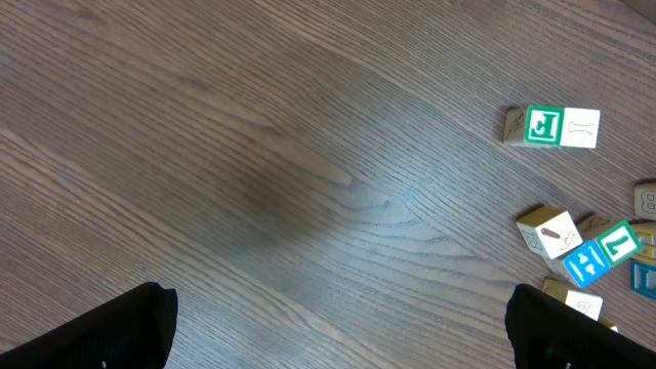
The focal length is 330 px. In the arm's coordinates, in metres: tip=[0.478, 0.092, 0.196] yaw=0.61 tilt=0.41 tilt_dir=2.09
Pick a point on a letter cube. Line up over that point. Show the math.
Letter cube: pixel (547, 227)
Going straight down, the gripper lands at: (319, 213)
Error right in the picture ≈ 0.186 m
Error up in the picture ≈ -0.006 m
Picture right, in the arm's axes = (cos(yaw), sin(yaw)) = (cos(0.61), sin(0.61)) = (0.820, 0.573)
Picture up, in the arm's axes = (-sin(yaw), cos(yaw)) = (-0.573, 0.820)
Move = error right · picture right + error up · picture up = 0.186 · (0.820, 0.573) + (-0.006) · (-0.573, 0.820) = (0.156, 0.102) m
New position = tip + move = (0.478, 0.092) + (0.156, 0.102) = (0.634, 0.194) m
Distance to move = √(0.156² + 0.102²) = 0.186 m
Already lined up (within 0.02 m)? 0.186 ≥ 0.02, so no
